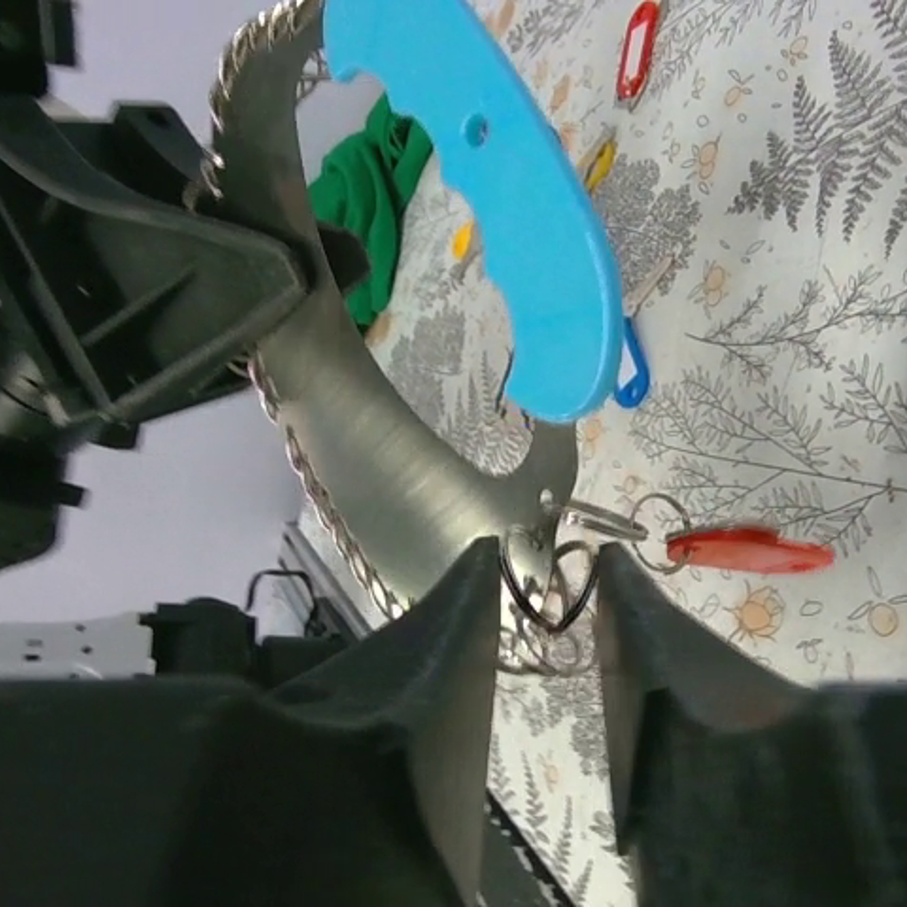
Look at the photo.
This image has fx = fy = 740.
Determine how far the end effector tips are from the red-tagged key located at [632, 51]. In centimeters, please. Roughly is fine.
I estimate 32 cm.
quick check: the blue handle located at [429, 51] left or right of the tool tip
Pretty sure it's left.
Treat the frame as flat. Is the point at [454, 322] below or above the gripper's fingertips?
In the frame, the point at [454, 322] is above the gripper's fingertips.
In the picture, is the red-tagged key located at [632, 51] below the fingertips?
No.
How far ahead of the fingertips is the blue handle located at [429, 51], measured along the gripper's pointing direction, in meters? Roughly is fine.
About 0.08 m.
